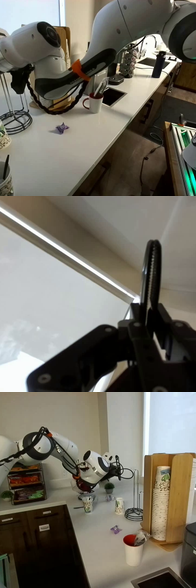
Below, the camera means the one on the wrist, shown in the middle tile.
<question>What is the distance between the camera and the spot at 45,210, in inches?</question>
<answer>28.7</answer>
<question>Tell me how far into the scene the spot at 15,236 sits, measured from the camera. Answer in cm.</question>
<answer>77.7</answer>
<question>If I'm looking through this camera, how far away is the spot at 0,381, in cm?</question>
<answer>87.4</answer>
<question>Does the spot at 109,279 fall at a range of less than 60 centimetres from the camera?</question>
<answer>no</answer>
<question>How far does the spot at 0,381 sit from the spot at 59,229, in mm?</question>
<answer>684</answer>
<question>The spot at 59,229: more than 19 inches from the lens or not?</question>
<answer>yes</answer>
